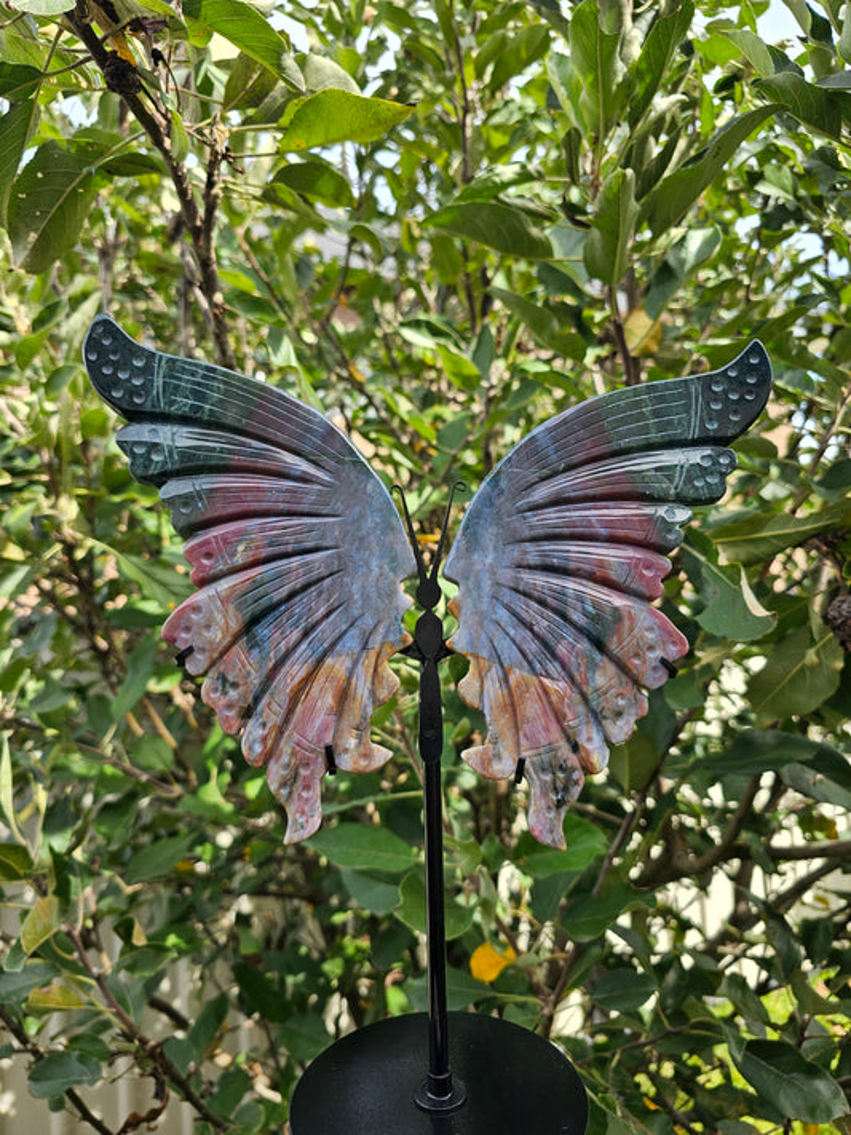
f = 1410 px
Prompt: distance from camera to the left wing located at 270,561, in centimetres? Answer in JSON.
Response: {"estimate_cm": 49.1}

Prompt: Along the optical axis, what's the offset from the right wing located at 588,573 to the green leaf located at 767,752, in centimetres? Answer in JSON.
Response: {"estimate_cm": 18.3}

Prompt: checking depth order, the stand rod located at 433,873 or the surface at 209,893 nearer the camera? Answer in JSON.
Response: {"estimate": "stand rod located at 433,873"}

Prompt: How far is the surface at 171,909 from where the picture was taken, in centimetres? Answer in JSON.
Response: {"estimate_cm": 90.0}

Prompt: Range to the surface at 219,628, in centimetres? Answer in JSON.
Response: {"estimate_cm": 48.5}

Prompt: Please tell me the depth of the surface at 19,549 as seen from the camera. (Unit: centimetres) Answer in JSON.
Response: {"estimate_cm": 82.6}

